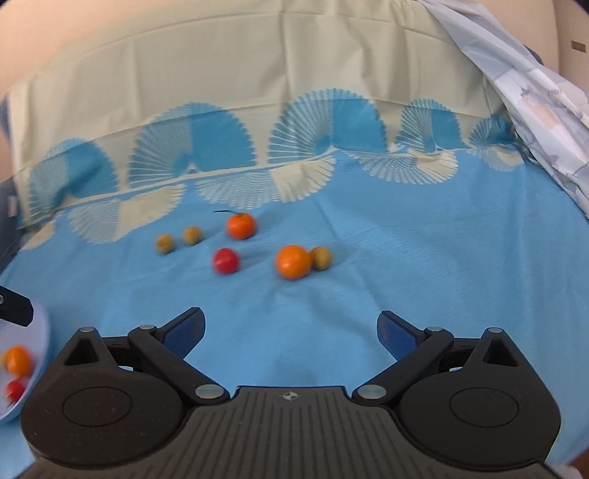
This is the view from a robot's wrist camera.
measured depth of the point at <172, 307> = 27 cm
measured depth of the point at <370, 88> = 50 cm
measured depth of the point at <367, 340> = 22 cm
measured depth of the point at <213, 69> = 45 cm
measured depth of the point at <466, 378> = 5 cm
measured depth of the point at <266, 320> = 25 cm
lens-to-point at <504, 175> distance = 46 cm
